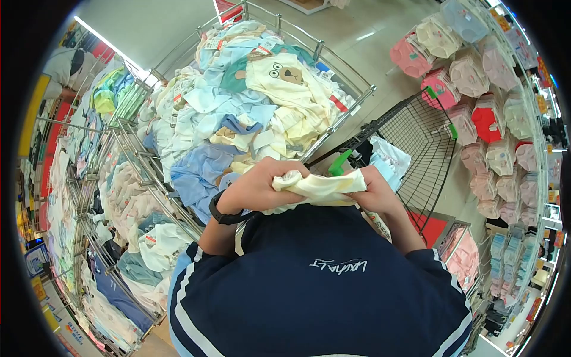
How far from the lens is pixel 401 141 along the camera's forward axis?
1.046 metres

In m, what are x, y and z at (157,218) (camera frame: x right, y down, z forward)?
(-0.485, 0.095, 0.504)

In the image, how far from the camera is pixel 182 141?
54.4 cm

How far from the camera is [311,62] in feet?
2.016

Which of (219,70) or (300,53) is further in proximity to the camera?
(300,53)

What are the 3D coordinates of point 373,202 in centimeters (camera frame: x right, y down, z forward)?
(13.3, 1.9, 28.8)

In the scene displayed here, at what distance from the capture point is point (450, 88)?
0.920m

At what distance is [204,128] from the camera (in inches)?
20.78

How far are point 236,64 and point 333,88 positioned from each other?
1.265ft

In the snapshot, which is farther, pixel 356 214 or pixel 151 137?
pixel 151 137

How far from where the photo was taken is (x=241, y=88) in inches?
20.88

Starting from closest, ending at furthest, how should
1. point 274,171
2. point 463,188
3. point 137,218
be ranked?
point 274,171, point 137,218, point 463,188

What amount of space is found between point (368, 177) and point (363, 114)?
4.947 ft

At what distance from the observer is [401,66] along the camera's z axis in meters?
1.158

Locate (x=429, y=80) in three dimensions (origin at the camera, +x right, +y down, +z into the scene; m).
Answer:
(1.142, -0.938, 1.007)

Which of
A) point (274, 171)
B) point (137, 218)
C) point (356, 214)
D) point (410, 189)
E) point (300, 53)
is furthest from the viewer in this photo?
point (410, 189)

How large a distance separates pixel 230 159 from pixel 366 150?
0.738 m

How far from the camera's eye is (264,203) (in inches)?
10.11

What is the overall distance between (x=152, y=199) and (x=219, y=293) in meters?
0.557

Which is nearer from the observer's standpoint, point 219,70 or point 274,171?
point 274,171

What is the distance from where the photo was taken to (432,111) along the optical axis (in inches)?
31.54

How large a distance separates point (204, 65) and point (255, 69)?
0.227 meters

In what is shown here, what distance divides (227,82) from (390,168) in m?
0.976
